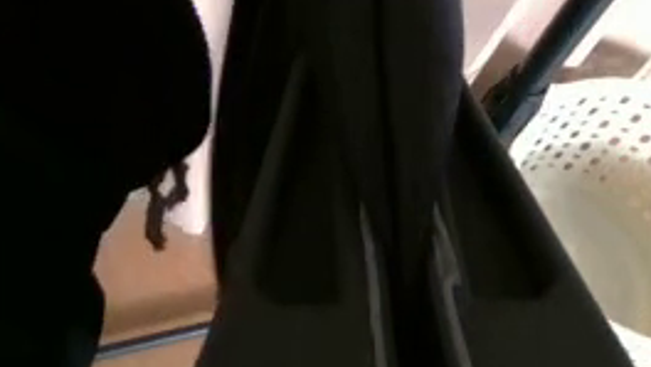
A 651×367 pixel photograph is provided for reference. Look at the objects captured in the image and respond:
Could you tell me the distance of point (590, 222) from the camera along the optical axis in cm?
137.9

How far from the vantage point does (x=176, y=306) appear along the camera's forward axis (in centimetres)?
121.4

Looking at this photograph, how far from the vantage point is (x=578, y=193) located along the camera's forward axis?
1.37 metres

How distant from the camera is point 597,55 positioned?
1.22 metres

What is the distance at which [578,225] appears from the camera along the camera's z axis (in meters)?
1.38
